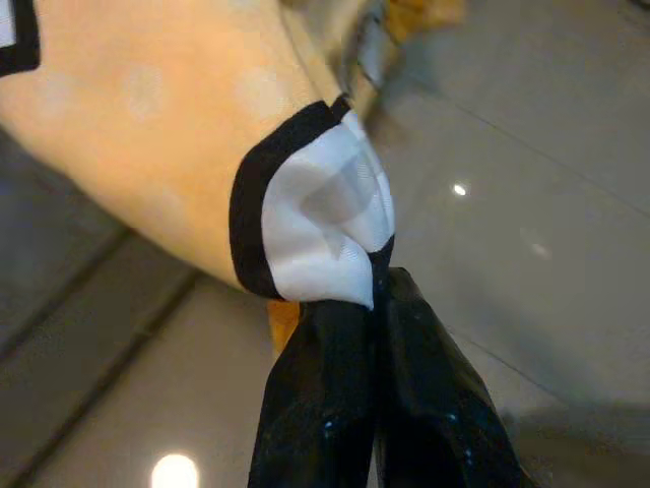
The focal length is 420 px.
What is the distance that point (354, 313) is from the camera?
2.86 inches

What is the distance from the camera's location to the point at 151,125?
84 millimetres

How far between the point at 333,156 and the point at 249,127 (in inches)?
0.69

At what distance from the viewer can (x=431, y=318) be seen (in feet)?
0.239

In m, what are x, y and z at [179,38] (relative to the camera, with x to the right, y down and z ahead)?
(-0.030, -0.041, 0.081)

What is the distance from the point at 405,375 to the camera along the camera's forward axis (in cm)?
6.4

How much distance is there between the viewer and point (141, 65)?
0.271ft

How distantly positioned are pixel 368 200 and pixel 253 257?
0.078 feet

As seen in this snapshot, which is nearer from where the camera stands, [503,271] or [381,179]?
[381,179]

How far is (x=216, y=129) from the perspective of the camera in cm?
8.1

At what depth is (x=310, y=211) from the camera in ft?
0.244

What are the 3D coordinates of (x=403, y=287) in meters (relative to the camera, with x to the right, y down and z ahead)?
(0.014, 0.008, 0.080)

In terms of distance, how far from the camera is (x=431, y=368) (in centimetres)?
6.5

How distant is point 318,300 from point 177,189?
37mm

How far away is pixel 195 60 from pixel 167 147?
18 millimetres

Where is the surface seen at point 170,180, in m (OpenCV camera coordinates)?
(-0.033, -0.013, 0.084)

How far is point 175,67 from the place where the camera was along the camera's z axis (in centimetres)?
8.1

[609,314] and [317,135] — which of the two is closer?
[317,135]

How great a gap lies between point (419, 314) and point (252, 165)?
0.039 meters
